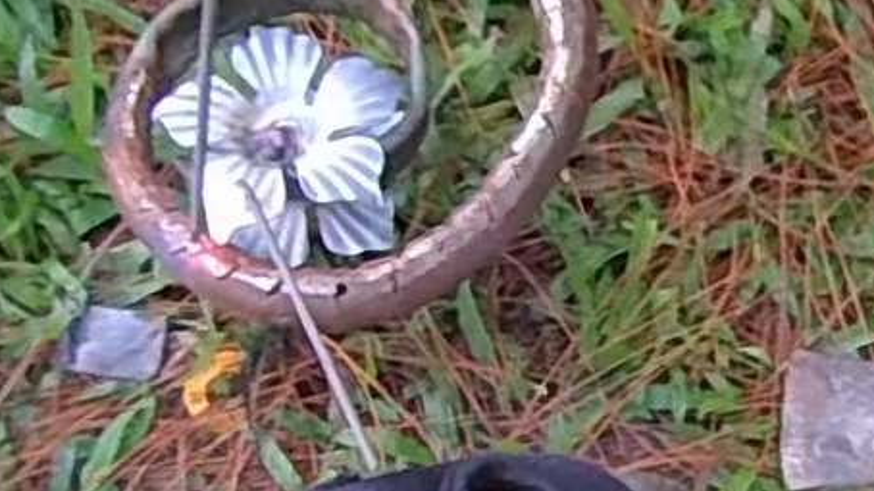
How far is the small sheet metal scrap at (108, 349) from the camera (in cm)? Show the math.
Opposite edges: (65, 346), (165, 345)
Physical size ≈ 3.9 cm
Size in pixels = √((165 − 65)² + (346 − 345)²) = 100 px
Focal length ≈ 1180 px
Distance from the camera = focal length × physical size / size in pixels = 1180 × 3.9 / 100 = 46.0 cm
